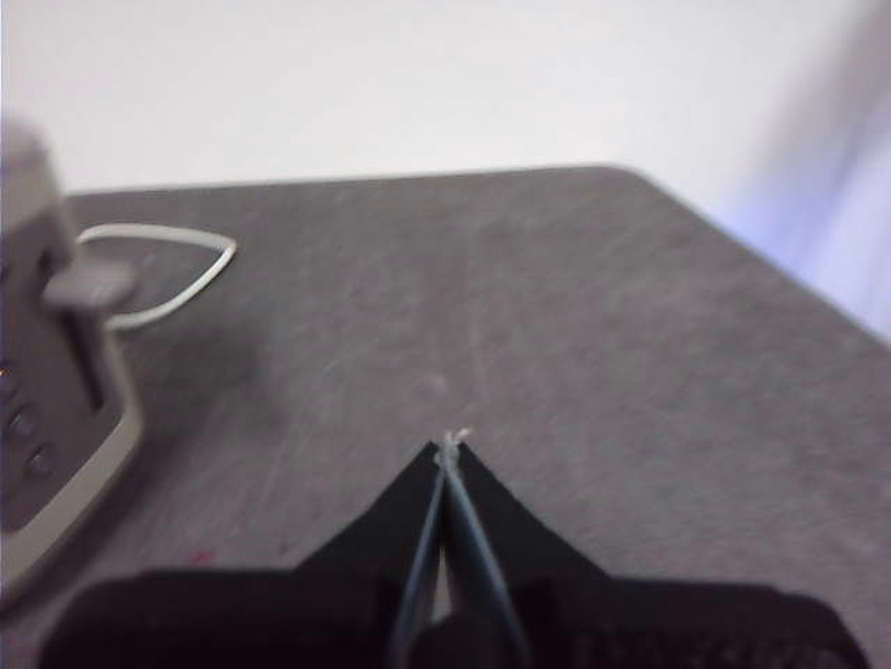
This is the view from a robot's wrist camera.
Based on this wrist cam shot, is the button at (42, 463) left of where the TCP is now? Write 1 for yes and 0 for no.
1
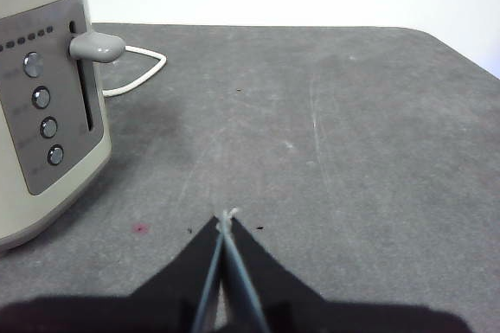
Based on this wrist cam shot, is the button at (34, 59) left of where the TCP is now? Write 1 for yes and 0 for no.
1
